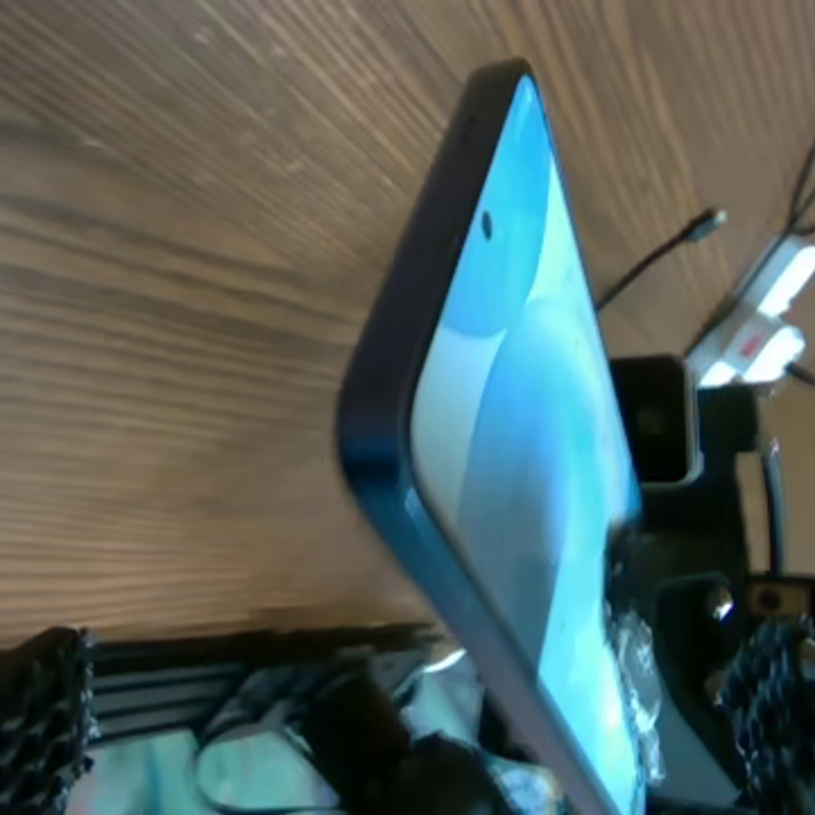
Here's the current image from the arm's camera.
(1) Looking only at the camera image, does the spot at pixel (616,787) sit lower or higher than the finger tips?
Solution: lower
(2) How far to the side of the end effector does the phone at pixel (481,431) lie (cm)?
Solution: 1.0 cm right
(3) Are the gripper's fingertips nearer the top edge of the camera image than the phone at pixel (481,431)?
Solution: no
